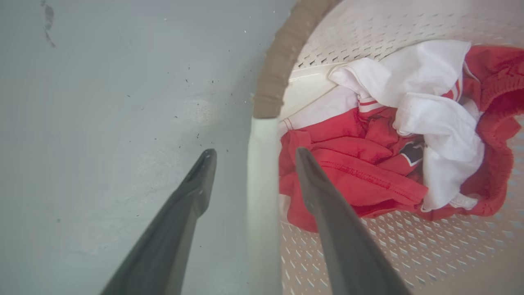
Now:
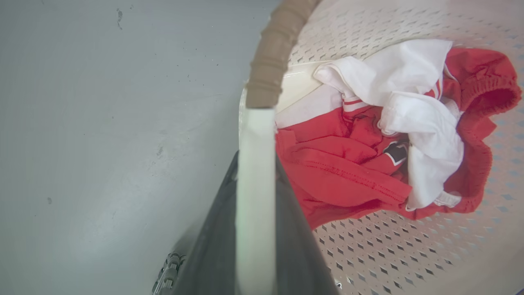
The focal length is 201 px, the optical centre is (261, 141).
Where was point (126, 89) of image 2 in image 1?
[85, 159]
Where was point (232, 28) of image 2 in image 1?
[284, 21]
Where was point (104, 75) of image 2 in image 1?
[44, 134]
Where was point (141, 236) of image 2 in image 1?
out of view
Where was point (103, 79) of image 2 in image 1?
[44, 140]
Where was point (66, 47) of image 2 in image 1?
out of view
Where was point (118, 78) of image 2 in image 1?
[69, 137]
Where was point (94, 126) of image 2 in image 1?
[44, 223]
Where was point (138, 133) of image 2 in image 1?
[115, 234]
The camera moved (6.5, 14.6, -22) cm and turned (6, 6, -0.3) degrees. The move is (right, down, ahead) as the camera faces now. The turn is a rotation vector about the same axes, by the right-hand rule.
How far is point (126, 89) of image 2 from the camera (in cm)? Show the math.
Same point in image 1: (85, 159)
Lens distortion: too large to triangulate
Depth by eye ≈ 40.8 cm
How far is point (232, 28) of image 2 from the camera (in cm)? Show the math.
Same point in image 1: (284, 21)
Lens distortion: small
Without the rotation = (284, 21) rotated by (-6, -6, 0.3) degrees = (263, 49)
Parallax in x = 263 - 232 = 31 px
Pixels from centre = 263 - 261 = 2 px
Depth = (focal length * move right - pixels from centre * move ahead) / parallax = (201 * 6.5 - 2 * (-22)) / 31 = (1306.5 - (-44)) / 31 = 1350.5 / 31 = 43.6 cm
